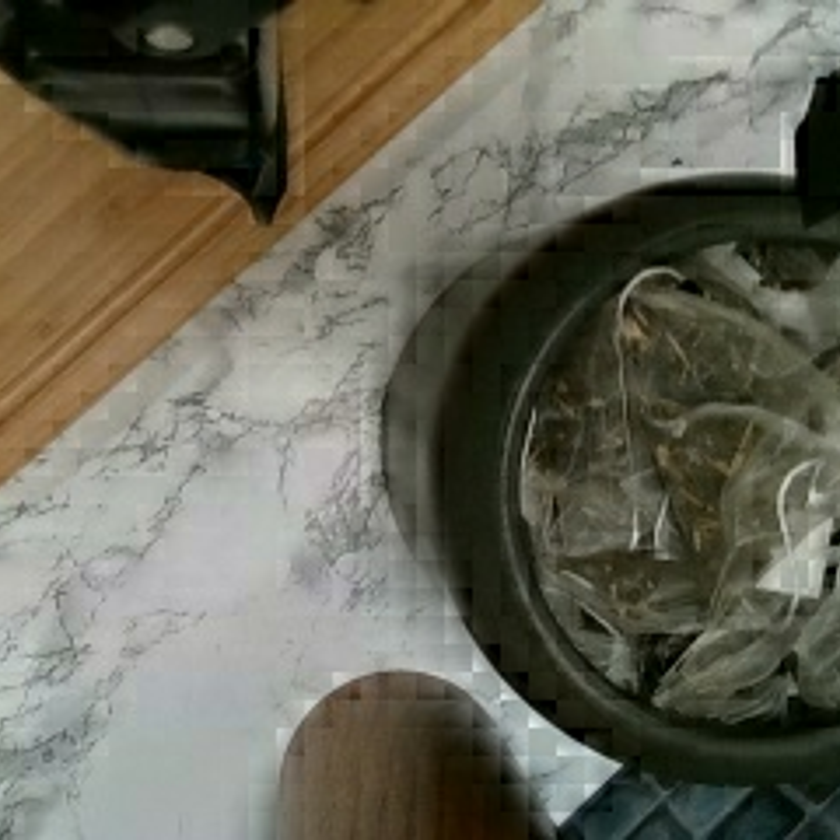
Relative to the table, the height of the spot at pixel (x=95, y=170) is 1.8 centimeters.
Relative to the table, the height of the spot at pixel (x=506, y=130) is 0.0 centimeters.
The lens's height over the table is 40.1 centimeters.
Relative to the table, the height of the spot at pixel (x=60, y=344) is 1.8 centimeters.
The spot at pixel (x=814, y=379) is 15.2 centimeters above the table.
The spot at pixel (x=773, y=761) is 14.2 centimeters above the table.
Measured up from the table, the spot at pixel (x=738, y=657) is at 14.5 centimeters.
